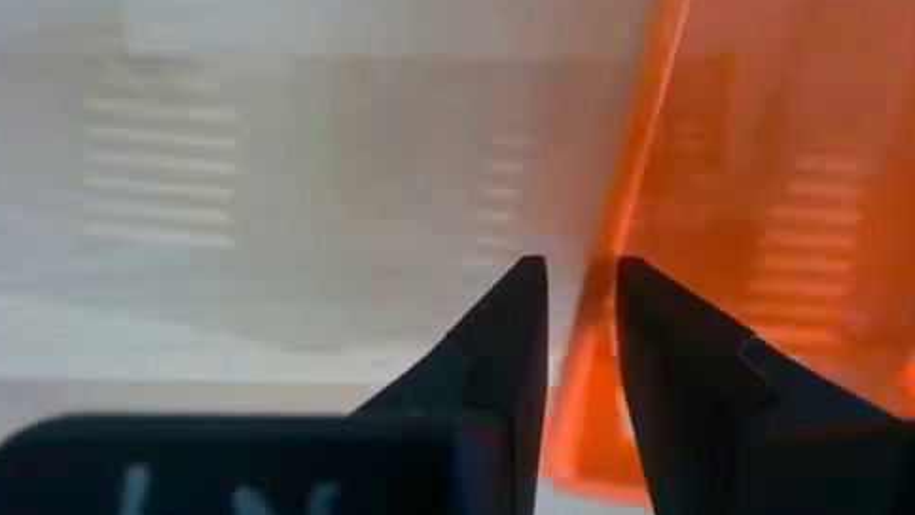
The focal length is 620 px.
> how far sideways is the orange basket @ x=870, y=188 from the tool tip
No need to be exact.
Should be 8 cm right.
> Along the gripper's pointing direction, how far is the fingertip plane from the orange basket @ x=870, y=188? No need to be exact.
Roughly 5 cm.
